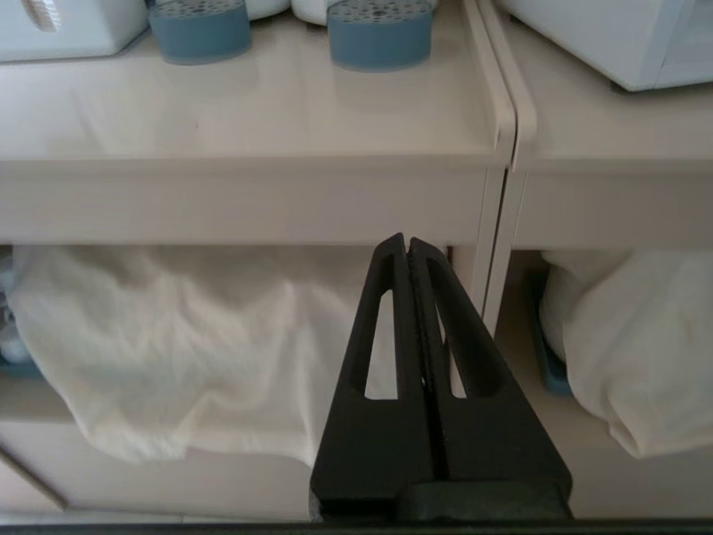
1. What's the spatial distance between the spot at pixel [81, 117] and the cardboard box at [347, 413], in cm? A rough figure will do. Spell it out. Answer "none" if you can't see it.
none
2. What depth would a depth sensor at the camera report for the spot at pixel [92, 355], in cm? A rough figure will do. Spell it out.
Eighty centimetres
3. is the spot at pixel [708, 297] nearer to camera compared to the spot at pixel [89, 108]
No
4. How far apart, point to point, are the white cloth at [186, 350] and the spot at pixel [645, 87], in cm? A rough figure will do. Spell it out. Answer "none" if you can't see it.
Seventy centimetres
